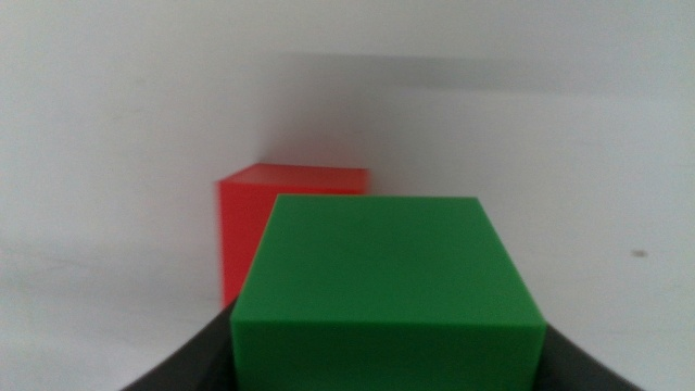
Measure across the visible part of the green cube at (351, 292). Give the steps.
Physical size ≈ 5.1 cm
Edge pixels: (241, 292), (528, 292)
Size in pixels = 528 − 241 = 287 px
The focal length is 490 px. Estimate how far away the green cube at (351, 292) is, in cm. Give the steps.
Depth = focal length × physical size ÷ size in pixels = 490 × 5.1 ÷ 287 = 8.7 cm
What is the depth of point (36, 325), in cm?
22.9
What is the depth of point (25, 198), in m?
0.219
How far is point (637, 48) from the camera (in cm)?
19.2
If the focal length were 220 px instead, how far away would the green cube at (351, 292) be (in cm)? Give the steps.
Depth = focal length × physical size ÷ size in pixels = 220 × 5.1 ÷ 287 = 3.9 cm
